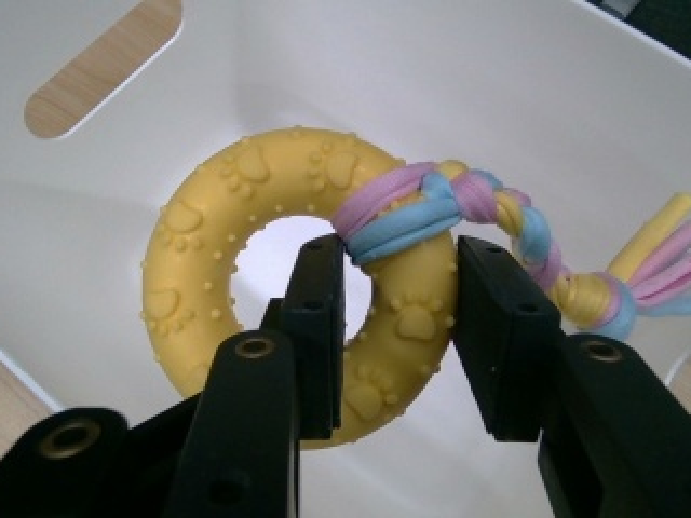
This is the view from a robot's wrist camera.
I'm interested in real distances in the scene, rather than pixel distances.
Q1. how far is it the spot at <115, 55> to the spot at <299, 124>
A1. approx. 5.5 inches

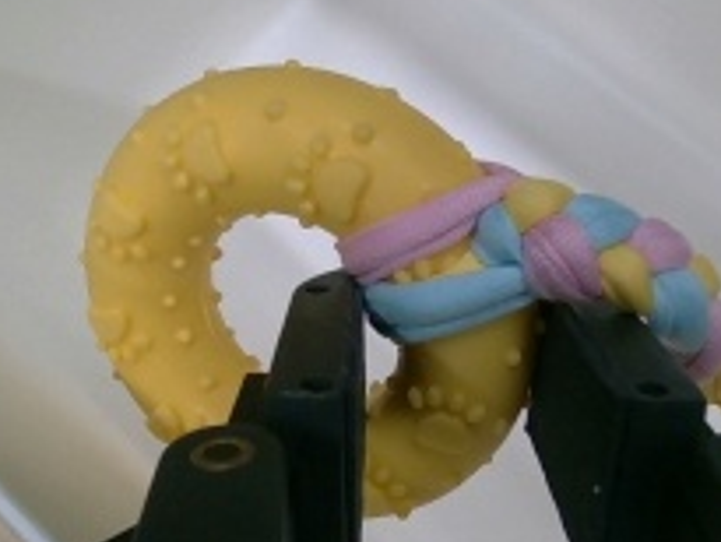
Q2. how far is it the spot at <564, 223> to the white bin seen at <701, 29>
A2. approx. 6.2 inches

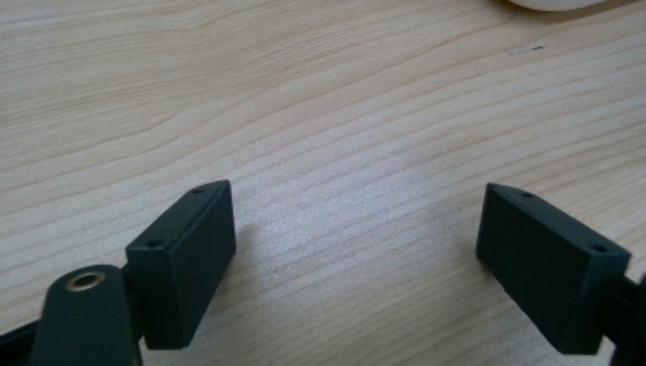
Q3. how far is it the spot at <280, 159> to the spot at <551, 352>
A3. approx. 4.0 inches

